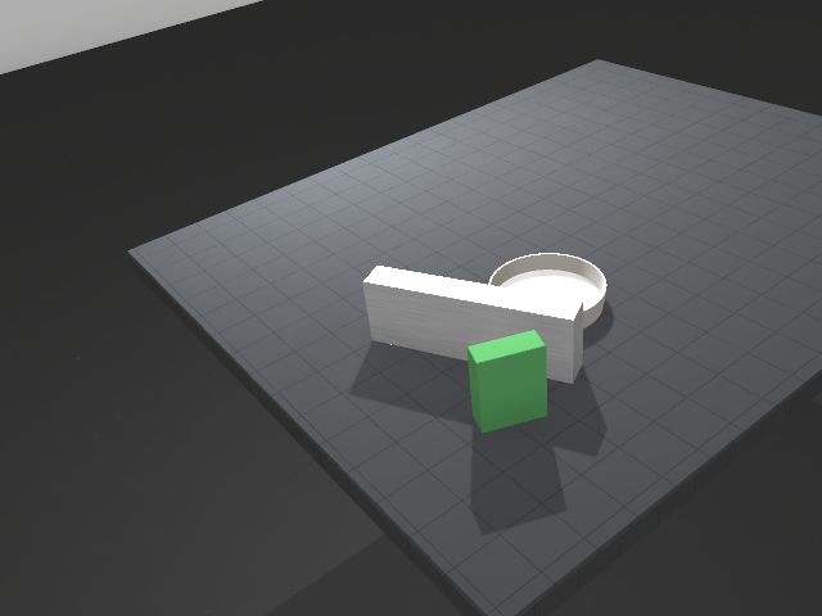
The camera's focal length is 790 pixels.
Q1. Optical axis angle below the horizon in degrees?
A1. 35

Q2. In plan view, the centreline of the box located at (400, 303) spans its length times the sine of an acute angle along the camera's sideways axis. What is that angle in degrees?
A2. 60

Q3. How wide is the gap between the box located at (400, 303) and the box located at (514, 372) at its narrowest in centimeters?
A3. 2.8

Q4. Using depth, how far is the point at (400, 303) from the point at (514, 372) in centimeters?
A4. 15.2

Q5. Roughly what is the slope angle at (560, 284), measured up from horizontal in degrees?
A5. 0

